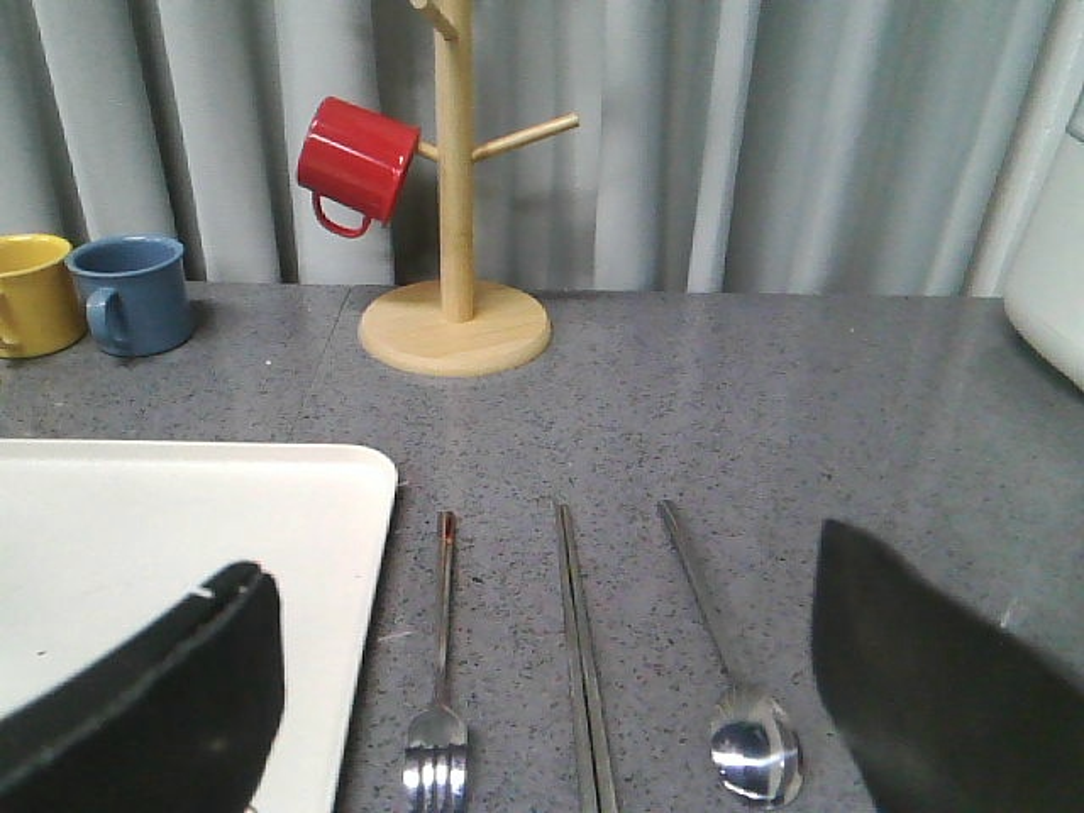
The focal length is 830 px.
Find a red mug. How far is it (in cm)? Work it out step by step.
Location: (356, 156)
Edge pixels: (301, 152), (399, 189)
Size in pixels = √((399 − 301)² + (189 − 152)²) = 105 px
Actual size ≈ 7.0 cm
Distance from the camera = focal length × actual size / size in pixels = 830 × 7.0 / 105 = 55.3 cm
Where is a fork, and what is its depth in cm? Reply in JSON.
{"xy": [434, 761], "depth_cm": 33.0}
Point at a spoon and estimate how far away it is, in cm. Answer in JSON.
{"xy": [754, 737], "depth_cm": 34.8}
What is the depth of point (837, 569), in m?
0.109
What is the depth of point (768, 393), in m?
0.591
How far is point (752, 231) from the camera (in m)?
0.733
